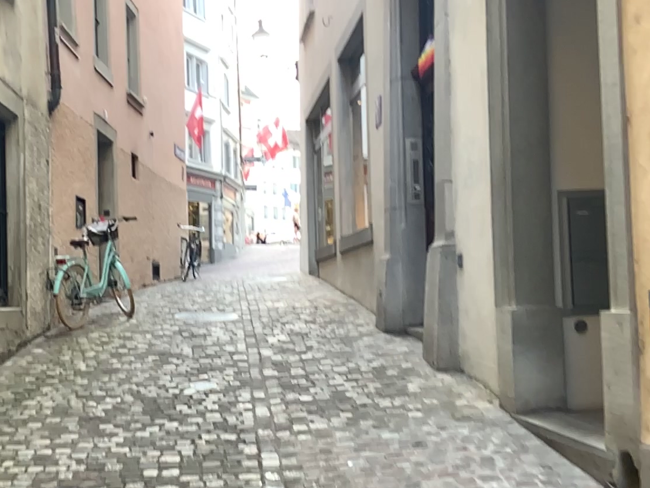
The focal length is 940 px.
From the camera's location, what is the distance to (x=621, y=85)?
12.3ft

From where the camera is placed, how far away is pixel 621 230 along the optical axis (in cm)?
380

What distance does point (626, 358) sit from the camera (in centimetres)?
380

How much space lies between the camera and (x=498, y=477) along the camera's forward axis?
420 centimetres

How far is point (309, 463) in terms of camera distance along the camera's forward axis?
14.8 feet

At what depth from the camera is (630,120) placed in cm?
371

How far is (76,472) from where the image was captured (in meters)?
4.36

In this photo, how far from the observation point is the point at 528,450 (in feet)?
15.2
